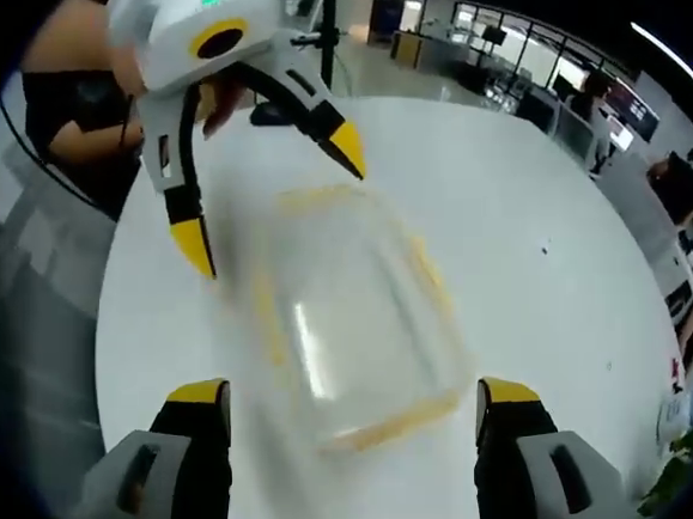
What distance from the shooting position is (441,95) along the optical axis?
2.848 m

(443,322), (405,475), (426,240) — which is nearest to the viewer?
(405,475)

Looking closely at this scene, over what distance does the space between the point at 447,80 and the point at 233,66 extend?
4.881 metres

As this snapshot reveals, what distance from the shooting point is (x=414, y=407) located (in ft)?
0.575

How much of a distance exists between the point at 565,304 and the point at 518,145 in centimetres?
46.4

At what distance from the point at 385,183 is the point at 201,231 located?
9.68 inches

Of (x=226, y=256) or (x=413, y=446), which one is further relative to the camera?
(x=226, y=256)

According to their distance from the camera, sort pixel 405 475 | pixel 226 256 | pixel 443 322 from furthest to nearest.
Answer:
pixel 226 256
pixel 443 322
pixel 405 475

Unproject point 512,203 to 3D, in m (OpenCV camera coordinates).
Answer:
(0.266, -0.091, 0.337)

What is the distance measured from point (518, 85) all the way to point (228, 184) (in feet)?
16.721

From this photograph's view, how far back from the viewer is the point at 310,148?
0.359 metres

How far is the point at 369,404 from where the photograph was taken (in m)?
0.176

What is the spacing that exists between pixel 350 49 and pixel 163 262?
18.156 ft

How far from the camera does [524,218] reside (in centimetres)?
32.2

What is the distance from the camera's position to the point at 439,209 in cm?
30.5

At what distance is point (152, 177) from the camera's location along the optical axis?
4.57 inches

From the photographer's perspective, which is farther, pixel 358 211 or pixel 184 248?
pixel 358 211

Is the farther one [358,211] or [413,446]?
[358,211]

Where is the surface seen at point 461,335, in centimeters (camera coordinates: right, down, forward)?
(10.8, 7.1, 21.3)

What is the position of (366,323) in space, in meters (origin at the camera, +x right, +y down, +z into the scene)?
(0.018, 0.056, 0.215)

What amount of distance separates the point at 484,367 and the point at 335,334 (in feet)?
0.468

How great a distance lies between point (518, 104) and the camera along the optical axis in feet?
9.630

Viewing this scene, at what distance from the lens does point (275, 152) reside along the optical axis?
13.78 inches
